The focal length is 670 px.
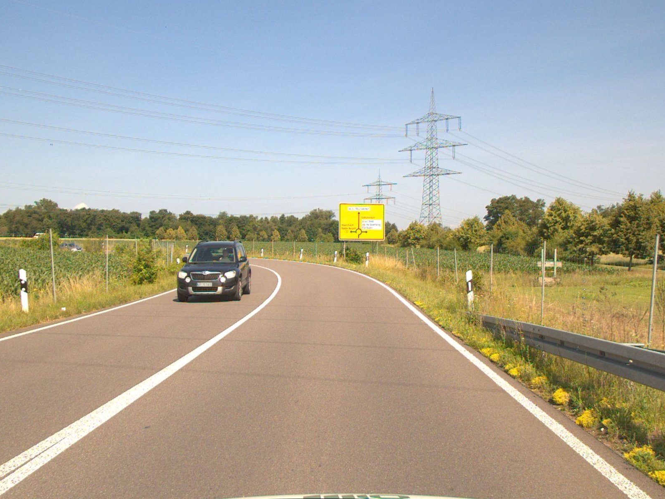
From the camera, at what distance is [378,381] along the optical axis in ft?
25.1

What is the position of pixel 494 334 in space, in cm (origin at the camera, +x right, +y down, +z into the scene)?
(263, 133, 1096)

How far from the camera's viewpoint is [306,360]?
352 inches

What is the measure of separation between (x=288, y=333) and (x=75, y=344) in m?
3.51

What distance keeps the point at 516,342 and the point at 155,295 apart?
47.1 ft

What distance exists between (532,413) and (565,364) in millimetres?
1982

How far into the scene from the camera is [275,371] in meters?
8.15

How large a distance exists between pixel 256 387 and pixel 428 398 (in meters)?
1.86

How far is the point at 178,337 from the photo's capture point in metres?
11.1

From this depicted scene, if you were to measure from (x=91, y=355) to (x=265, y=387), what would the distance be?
3.39 m

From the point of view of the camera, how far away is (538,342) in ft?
28.7

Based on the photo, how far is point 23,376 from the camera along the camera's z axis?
7.76 metres

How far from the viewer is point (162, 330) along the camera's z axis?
12041 mm

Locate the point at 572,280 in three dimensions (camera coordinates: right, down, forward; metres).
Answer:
(15.43, 1.89, 43.51)

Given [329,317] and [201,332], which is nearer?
[201,332]

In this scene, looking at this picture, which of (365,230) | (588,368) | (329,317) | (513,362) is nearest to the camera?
(588,368)

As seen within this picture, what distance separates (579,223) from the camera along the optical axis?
73369mm

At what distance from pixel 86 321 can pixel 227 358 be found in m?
6.09

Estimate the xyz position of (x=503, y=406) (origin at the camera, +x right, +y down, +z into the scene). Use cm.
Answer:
(167, 146, 662)

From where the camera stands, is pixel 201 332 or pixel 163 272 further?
pixel 163 272

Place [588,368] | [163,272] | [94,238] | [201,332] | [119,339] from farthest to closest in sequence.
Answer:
[94,238] → [163,272] → [201,332] → [119,339] → [588,368]

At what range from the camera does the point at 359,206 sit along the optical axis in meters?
49.9

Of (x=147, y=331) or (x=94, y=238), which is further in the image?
(x=94, y=238)
